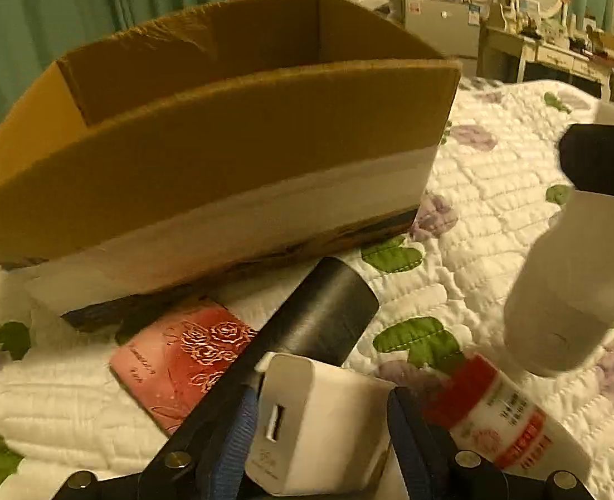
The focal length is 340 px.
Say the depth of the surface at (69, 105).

20.3 cm

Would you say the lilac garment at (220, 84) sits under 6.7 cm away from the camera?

I can't find the lilac garment in this picture.

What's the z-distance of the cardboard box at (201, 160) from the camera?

11.1 cm

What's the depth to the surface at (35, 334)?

16.2 cm

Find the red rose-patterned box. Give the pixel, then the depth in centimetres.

(184, 367), 14.5 cm

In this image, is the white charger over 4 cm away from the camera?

yes

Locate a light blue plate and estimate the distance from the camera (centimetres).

No light blue plate in view, so I can't say.

